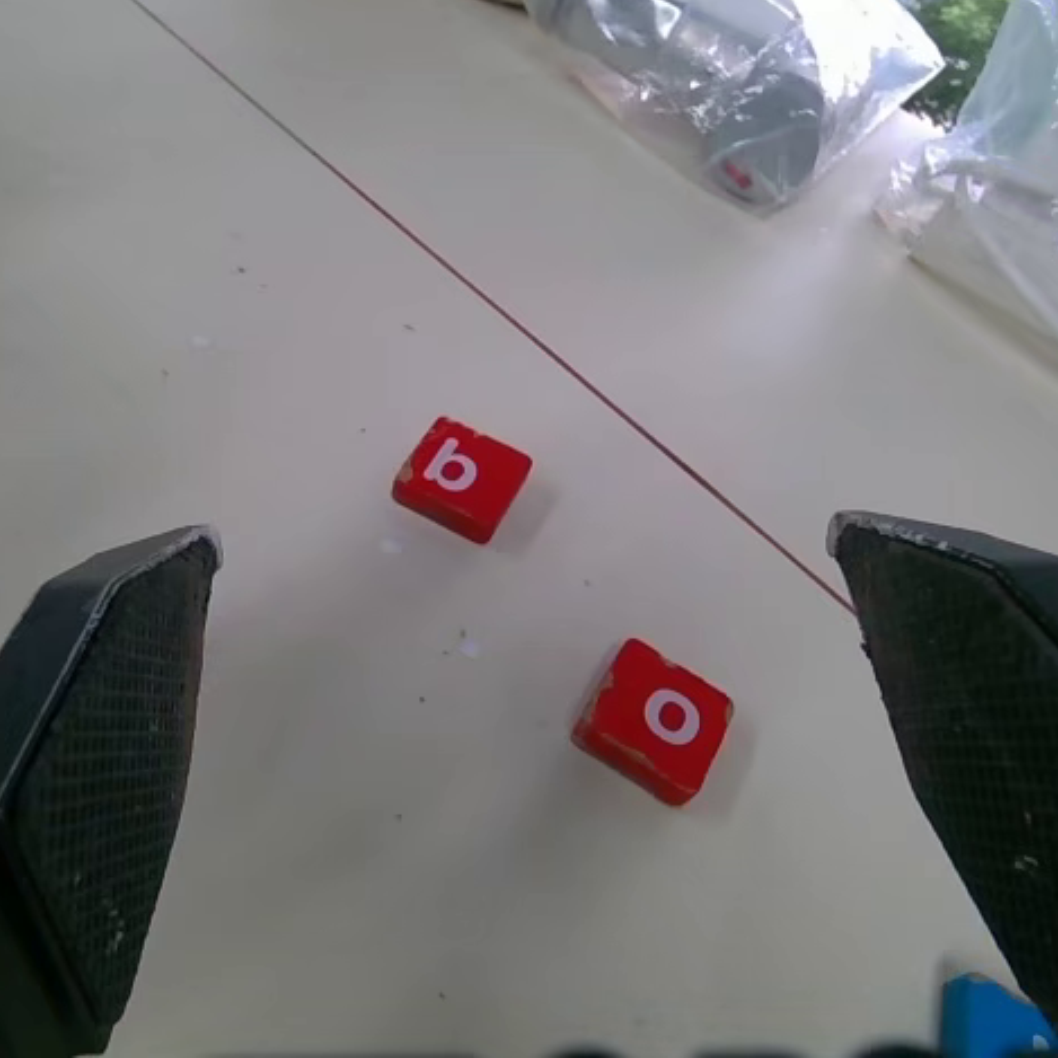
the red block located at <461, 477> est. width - 0.030 metres
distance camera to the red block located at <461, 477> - 0.244 metres
